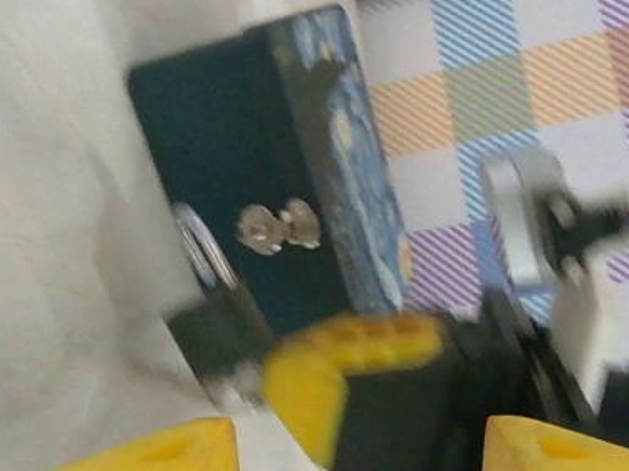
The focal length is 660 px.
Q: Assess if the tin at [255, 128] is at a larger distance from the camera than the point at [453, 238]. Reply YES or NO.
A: NO.
